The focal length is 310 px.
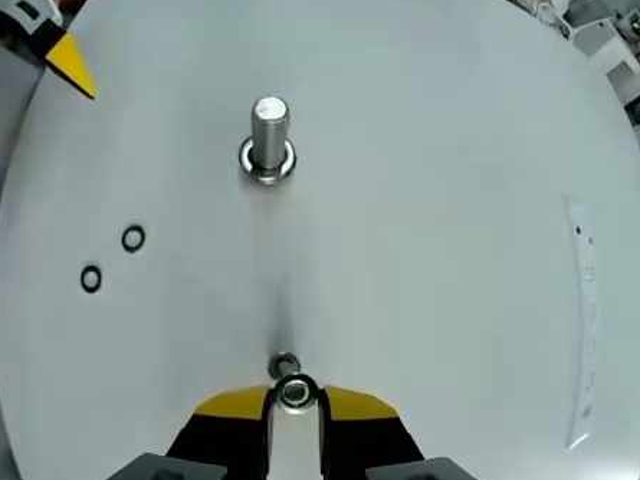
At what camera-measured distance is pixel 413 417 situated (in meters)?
0.182

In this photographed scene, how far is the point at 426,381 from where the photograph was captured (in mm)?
189

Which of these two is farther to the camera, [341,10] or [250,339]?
[341,10]

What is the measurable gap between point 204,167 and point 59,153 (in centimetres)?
13.6

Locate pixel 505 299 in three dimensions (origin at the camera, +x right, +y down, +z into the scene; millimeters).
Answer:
(156, 46, 216)

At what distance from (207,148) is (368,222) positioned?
123 millimetres

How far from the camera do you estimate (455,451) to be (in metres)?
0.181

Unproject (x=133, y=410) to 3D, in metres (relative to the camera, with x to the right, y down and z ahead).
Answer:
(-0.119, 0.111, 0.148)

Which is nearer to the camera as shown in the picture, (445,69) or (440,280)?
(440,280)

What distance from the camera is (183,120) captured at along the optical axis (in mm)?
199

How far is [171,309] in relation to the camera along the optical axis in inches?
6.66

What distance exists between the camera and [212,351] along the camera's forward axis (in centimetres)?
16.8

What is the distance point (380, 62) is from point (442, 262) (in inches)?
7.32

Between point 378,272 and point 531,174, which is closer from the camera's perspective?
point 378,272

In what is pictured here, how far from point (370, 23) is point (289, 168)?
21.3 cm

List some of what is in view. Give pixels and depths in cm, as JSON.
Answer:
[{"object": "small washer", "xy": [295, 394], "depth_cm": 11.2}]

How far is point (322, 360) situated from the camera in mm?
180

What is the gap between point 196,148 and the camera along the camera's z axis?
195 mm
